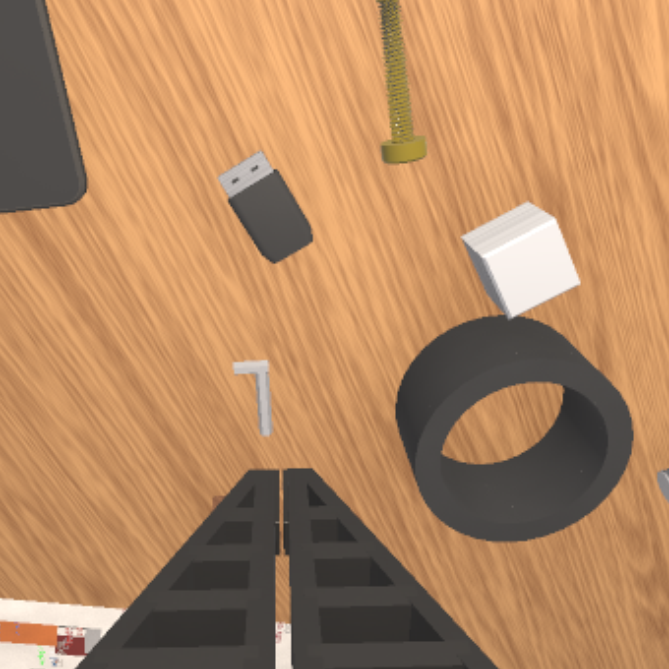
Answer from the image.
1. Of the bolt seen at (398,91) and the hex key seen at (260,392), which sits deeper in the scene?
hex key
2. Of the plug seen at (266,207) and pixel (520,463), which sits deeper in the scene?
pixel (520,463)
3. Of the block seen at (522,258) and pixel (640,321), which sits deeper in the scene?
pixel (640,321)
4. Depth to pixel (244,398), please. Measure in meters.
0.329
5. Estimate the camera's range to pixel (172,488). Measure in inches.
13.7
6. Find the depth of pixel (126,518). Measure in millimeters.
352
